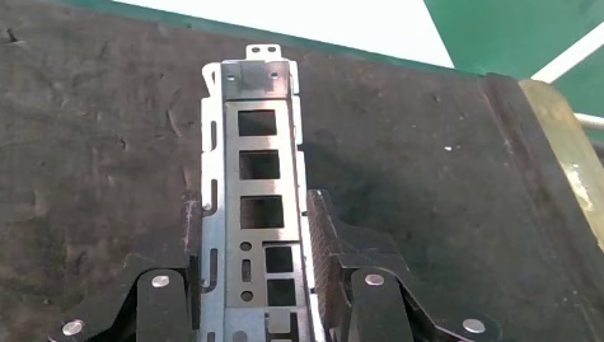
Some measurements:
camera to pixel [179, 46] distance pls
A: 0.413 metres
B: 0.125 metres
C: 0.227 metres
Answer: C
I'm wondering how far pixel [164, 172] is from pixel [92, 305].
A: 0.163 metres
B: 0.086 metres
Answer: B
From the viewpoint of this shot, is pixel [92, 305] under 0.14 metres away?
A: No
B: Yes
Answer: B
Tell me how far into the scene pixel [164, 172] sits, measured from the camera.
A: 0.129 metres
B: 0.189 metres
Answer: B
